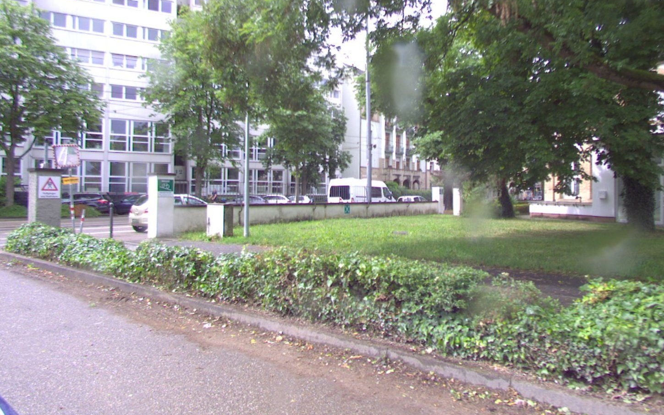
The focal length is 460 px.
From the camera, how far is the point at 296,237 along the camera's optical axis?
12204 millimetres

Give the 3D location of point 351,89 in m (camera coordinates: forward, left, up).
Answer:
(65.72, -2.88, 16.66)

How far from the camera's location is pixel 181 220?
47.2 feet

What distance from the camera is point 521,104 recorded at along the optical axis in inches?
441

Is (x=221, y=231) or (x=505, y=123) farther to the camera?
(x=221, y=231)

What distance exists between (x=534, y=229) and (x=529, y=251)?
22.1ft

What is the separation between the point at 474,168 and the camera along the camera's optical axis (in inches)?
497

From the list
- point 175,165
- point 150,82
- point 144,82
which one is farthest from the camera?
point 175,165

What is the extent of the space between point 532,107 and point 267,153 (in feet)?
119

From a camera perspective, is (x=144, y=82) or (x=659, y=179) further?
(x=144, y=82)

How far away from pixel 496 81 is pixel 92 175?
1530 inches

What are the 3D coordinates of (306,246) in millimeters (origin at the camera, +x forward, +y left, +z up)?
(10488, 562, -841)

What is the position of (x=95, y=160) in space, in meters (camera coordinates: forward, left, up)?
(41.40, 20.74, 4.07)

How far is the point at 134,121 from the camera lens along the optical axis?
42606mm

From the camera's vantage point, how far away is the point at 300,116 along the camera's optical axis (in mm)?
23226

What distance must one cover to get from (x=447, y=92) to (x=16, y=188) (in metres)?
34.3

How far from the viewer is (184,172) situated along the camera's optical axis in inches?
1926

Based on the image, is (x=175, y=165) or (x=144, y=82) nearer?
(x=144, y=82)

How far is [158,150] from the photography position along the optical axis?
45474 mm

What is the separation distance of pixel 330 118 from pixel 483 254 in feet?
60.8

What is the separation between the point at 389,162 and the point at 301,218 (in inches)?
2135

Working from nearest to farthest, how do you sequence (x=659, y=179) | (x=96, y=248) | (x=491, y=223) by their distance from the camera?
(x=96, y=248), (x=659, y=179), (x=491, y=223)

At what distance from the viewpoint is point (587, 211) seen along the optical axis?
21.6 m
